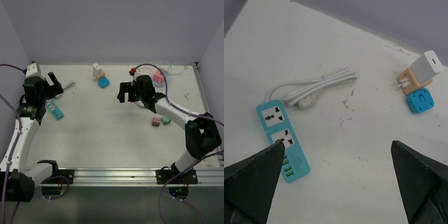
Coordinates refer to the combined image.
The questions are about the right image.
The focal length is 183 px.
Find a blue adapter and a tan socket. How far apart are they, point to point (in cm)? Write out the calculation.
Blue adapter: at (420, 100), depth ≈ 46.4 cm
Tan socket: at (409, 79), depth ≈ 45.5 cm
Difference in the image plane ≈ 6.0 cm
Depth difference = 46.4 - 45.5 = 0.9 cm
Total distance = sqrt(difference in the image plane^2 + depth difference^2) = sqrt(6.0^2 + 0.9^2) = 6.1 cm
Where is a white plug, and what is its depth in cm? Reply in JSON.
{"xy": [428, 66], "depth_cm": 39.8}
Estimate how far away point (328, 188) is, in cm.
36.4
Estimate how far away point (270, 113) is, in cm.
34.6
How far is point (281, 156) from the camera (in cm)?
13.9
